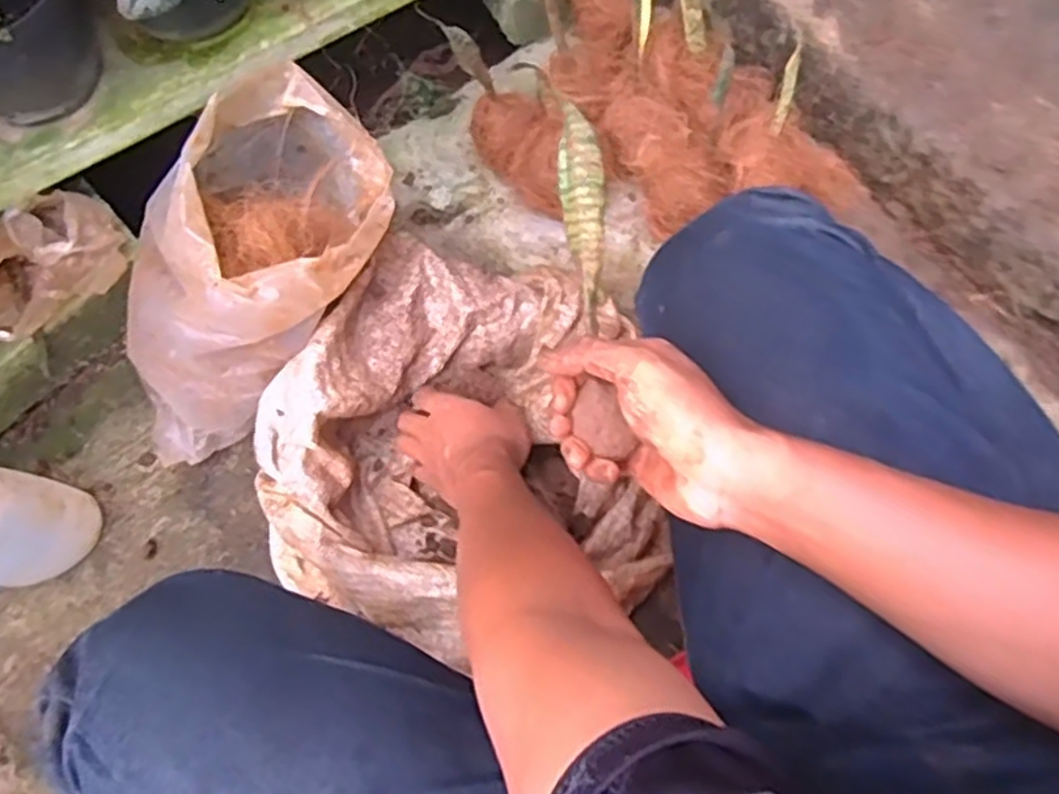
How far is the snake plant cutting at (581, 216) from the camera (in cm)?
45.9
